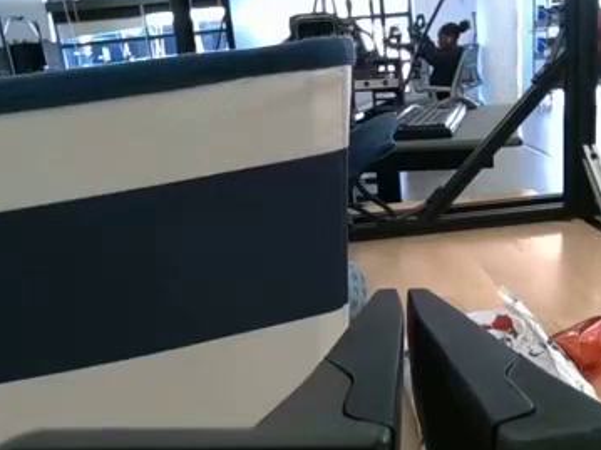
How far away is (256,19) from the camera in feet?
4.25

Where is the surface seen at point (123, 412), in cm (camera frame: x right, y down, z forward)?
(-6.5, 6.9, 20.7)

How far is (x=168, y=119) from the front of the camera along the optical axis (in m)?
0.18

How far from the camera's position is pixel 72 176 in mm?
176

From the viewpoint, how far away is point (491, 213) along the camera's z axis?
2.462ft

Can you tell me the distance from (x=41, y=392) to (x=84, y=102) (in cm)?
10.4

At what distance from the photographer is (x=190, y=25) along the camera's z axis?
1302 millimetres

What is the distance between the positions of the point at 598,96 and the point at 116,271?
28.26 inches

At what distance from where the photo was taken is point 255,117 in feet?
0.60

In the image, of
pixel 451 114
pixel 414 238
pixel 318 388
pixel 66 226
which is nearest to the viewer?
pixel 318 388

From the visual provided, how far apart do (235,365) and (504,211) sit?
63.0 centimetres

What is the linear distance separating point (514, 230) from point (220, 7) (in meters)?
0.80

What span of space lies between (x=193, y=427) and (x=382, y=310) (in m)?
0.15

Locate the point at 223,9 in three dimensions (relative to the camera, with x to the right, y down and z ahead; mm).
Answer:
(-162, -462, 1161)

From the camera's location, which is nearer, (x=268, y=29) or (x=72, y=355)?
(x=72, y=355)

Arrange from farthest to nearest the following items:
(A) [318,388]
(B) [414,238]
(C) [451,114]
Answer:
(C) [451,114], (B) [414,238], (A) [318,388]

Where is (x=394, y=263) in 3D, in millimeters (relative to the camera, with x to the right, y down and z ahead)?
(119, 48, 679)

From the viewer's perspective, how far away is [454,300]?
563 millimetres

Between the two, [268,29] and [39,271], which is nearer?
[39,271]

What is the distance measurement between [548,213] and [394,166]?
1.195 ft

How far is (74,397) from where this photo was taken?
7.96 inches

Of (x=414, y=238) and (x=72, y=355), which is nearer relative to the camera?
(x=72, y=355)

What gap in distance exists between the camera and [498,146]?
2.374 ft
